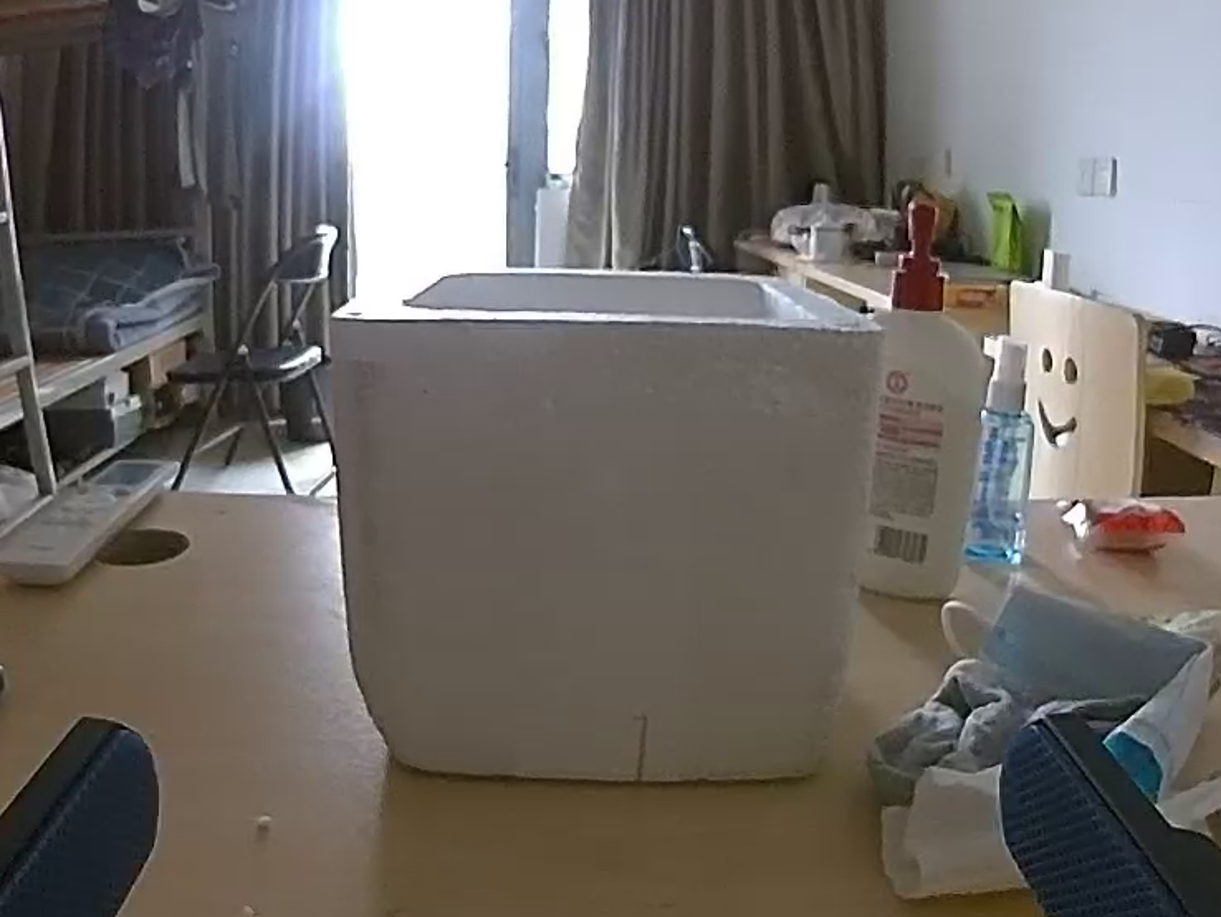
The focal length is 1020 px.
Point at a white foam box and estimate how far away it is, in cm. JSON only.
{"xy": [601, 487], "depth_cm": 30.9}
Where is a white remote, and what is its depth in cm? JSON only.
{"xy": [58, 540], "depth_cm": 49.7}
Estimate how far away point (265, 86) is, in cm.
345.9
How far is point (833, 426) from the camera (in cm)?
30.6
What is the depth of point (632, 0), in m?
3.444
